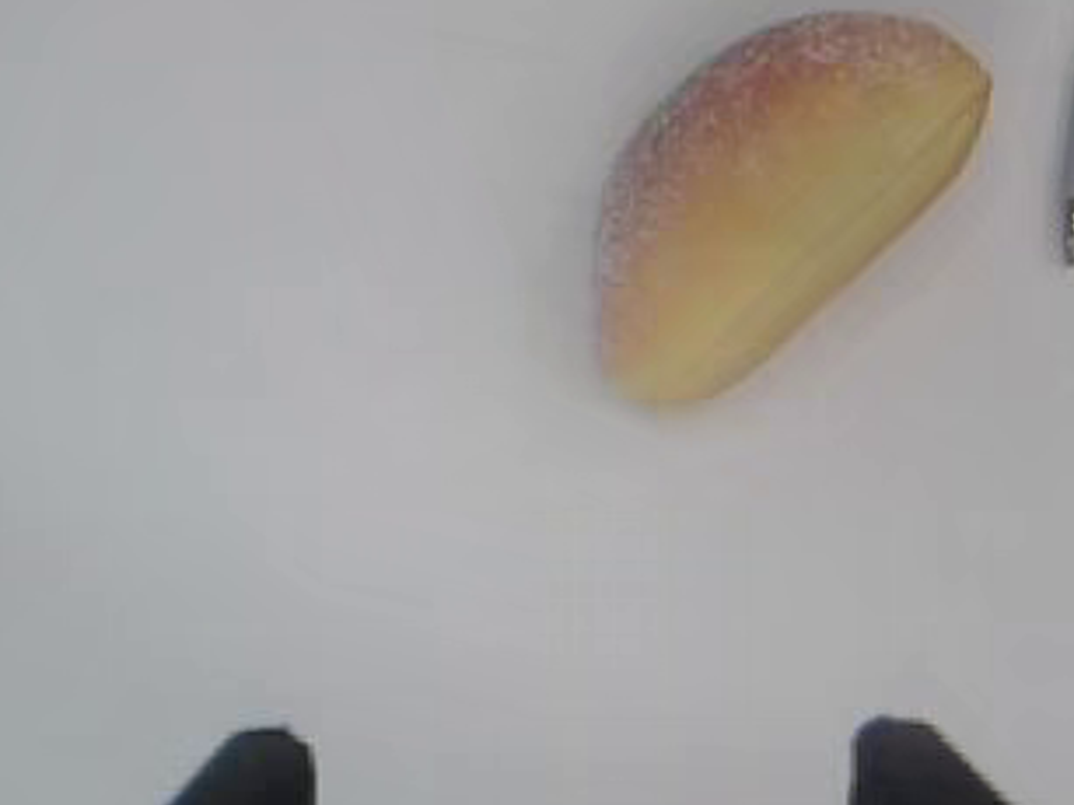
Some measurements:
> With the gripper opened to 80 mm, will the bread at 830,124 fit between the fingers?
Yes
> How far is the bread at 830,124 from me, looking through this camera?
0.392 m from the camera.
